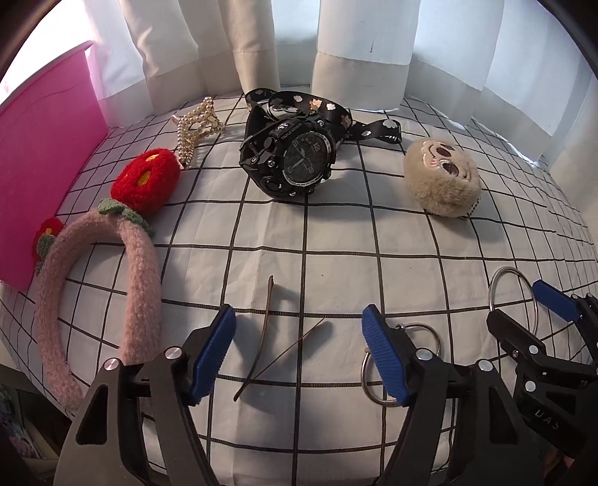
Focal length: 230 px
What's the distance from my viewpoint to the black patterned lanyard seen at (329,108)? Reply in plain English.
7.1 inches.
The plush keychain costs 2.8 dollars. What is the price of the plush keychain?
The plush keychain costs 2.8 dollars.
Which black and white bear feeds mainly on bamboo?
The giant panda
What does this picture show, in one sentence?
Robot grippers reach over a covered surface holding small accessories, including a fuzzy headband, a black watch and a plush ball with a face.
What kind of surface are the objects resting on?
A white cloth with black grid lines
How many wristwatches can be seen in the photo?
One watch
